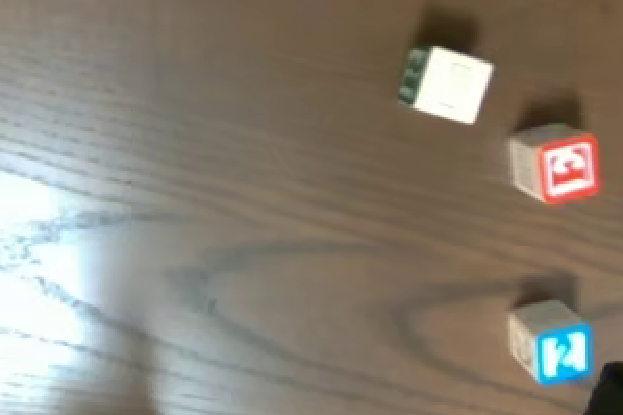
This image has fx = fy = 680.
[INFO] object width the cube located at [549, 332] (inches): 1.7
